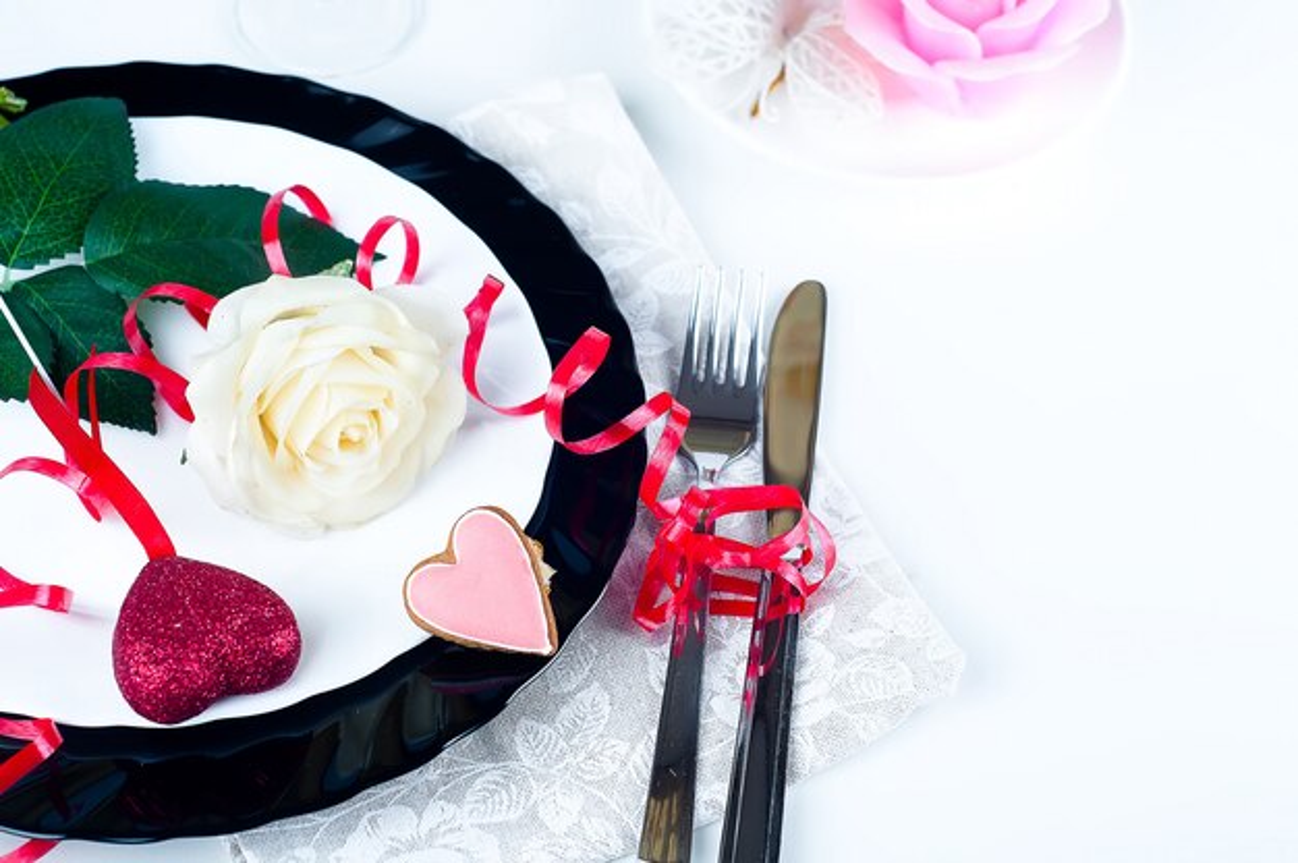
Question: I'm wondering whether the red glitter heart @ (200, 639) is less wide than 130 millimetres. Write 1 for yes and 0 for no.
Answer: 1

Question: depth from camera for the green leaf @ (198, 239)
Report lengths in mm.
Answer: 725 millimetres

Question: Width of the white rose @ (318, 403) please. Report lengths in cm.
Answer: 8.3 centimetres

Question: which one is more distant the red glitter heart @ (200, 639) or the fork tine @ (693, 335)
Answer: the fork tine

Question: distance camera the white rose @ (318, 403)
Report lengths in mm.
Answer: 658 millimetres

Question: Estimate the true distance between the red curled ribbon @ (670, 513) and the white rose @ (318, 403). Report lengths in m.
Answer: 0.123 metres

